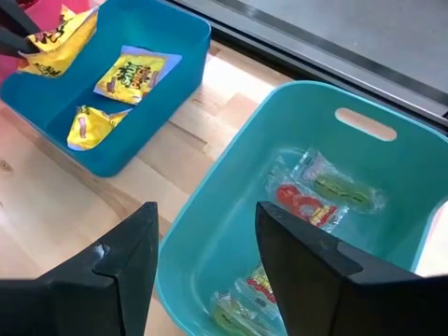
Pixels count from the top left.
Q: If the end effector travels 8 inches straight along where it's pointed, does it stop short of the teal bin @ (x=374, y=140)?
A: no
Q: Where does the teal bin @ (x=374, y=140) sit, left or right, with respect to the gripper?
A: right
